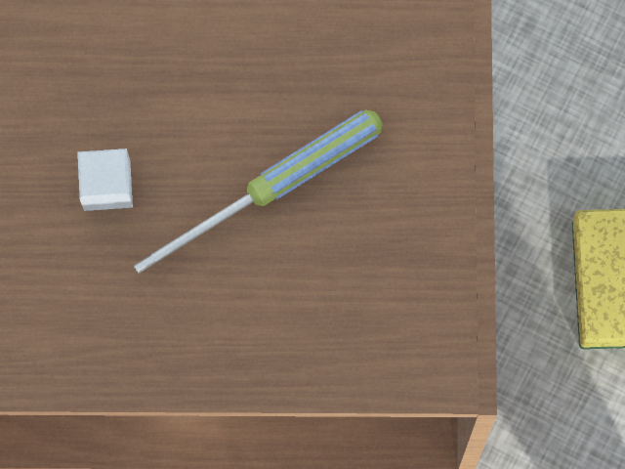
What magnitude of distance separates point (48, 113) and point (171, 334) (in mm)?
126

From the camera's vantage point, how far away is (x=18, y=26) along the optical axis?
3.832 feet

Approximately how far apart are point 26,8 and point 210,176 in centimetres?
12.6

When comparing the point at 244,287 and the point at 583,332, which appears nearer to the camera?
the point at 244,287

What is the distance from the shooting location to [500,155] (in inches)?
67.27

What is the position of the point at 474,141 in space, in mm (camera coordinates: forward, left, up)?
(1152, -79, 45)

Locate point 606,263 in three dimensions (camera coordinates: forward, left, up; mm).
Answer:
(1660, -206, -20)

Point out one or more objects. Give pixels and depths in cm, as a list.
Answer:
- screwdriver [287, 175]: 113.4 cm

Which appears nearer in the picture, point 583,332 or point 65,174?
point 65,174

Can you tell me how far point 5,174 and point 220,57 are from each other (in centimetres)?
11.9

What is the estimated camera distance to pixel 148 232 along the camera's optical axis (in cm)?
114.2

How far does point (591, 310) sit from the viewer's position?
1.652m

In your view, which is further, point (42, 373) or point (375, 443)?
point (375, 443)

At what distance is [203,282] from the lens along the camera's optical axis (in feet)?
3.725

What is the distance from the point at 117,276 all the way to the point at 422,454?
0.787 ft

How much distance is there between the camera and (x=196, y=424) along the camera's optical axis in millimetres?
1296

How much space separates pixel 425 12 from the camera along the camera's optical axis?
46.02 inches

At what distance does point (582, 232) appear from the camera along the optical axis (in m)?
1.666
